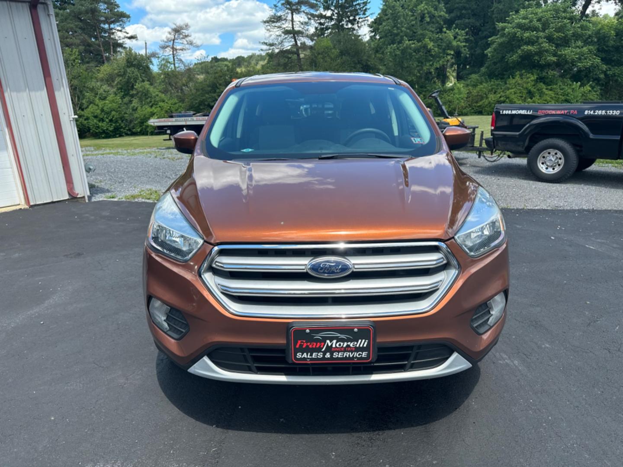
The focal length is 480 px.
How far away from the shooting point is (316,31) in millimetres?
51469

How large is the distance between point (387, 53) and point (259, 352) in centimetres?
4592

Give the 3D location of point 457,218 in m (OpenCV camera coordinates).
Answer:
(0.72, -0.08, 2.38)

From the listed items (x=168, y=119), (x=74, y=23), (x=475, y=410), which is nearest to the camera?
(x=475, y=410)

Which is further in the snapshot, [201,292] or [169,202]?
[169,202]

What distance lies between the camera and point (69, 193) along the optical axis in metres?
8.23

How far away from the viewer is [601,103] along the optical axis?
902 centimetres

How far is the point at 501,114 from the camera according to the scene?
31.3ft

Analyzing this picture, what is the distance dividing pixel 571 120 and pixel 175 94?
37.8 m

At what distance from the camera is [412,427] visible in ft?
8.29

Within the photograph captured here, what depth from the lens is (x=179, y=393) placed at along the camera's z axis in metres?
2.82

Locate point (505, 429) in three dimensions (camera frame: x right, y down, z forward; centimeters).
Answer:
(100, 101, 250)

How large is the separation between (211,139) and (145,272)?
1318mm

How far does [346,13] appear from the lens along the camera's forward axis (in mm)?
52750

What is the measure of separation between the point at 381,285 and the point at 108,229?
530 cm

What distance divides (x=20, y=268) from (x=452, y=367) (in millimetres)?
4676

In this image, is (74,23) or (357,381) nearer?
(357,381)

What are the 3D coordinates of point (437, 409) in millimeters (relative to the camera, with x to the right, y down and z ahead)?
(694, 971, 2668)

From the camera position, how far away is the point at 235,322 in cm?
215

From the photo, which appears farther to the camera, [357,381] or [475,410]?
[475,410]

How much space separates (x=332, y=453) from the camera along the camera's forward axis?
2338 mm

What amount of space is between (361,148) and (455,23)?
5407 centimetres

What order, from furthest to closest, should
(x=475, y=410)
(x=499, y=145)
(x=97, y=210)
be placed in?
(x=499, y=145)
(x=97, y=210)
(x=475, y=410)
